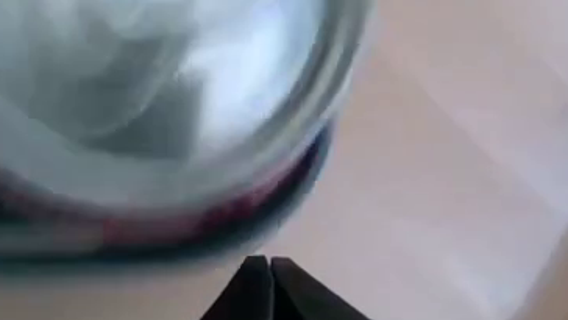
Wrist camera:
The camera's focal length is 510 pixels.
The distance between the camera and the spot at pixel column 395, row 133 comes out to 0.216 m.
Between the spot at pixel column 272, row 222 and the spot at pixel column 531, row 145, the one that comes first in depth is the spot at pixel column 272, row 222.
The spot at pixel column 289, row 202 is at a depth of 0.199 m.
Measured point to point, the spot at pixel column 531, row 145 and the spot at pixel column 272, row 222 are 0.125 m apart.
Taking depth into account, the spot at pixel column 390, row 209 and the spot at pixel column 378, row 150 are 0.025 m apart.
